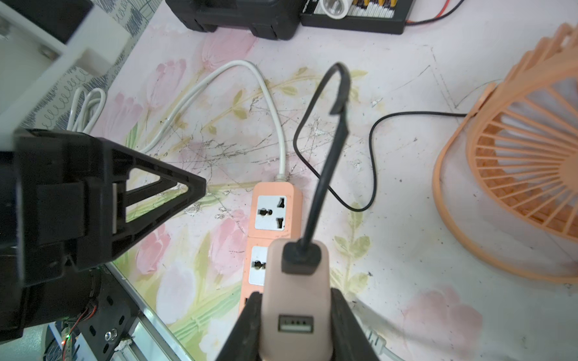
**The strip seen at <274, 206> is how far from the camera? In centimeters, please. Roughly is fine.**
approximately 23 centimetres

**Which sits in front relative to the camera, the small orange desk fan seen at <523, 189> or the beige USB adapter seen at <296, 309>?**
the beige USB adapter

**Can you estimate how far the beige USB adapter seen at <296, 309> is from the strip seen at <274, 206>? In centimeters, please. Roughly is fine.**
approximately 16 centimetres

